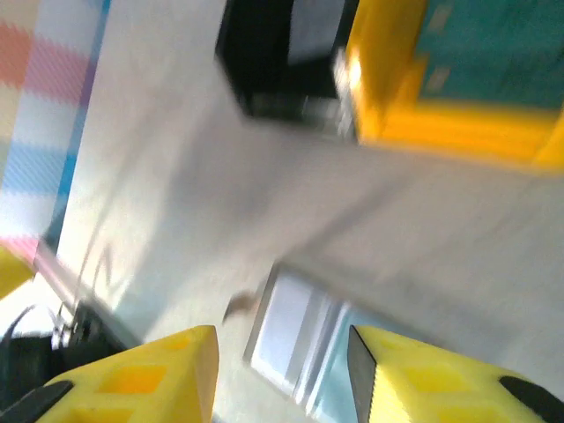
Looking from the camera, how much further away is the surface at (46, 270) than the surface at (498, 48)?
=> 16.6 in
Looking from the camera, how much further away is the surface at (259, 139) than the surface at (459, 238)?
=> 4.4 in
Looking from the camera, how much further away is the surface at (42, 309) than the surface at (388, 245)?
=> 15.1 in
what is distance of the surface at (66, 189) to the camera
=> 26.3 in
how far is the surface at (42, 309) from the surface at (498, 48) in real life
=> 30.6 in
